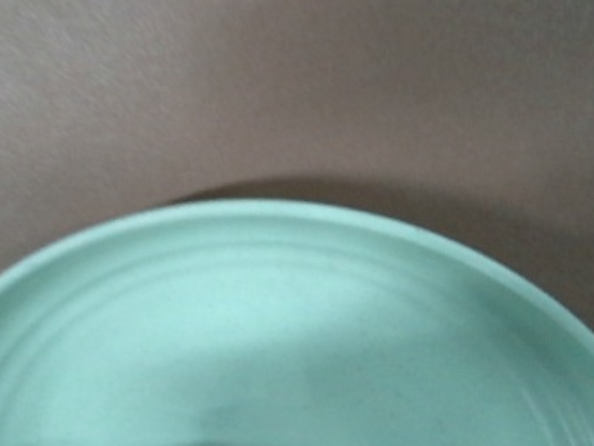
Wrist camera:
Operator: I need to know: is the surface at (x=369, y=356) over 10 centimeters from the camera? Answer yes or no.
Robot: yes
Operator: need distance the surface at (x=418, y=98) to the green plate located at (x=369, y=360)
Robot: approximately 6.4 centimeters
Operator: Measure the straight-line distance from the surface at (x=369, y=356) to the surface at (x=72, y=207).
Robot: approximately 8.3 centimeters
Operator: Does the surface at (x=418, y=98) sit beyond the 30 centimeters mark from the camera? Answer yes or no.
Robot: no
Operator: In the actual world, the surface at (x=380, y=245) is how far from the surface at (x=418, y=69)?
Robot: approximately 4.1 centimeters
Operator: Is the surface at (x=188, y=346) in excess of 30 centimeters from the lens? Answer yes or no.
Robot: no
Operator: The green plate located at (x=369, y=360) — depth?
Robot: approximately 17.3 centimeters
